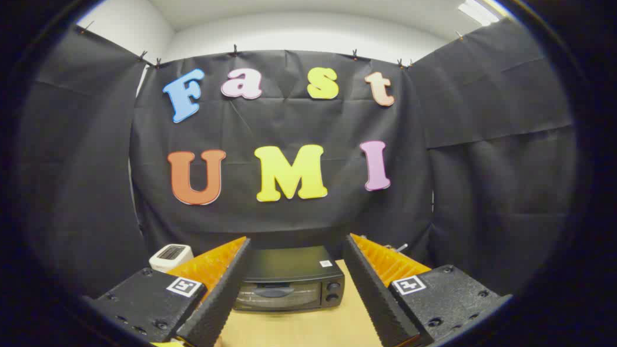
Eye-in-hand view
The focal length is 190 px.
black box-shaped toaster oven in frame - Yes.
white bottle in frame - No.
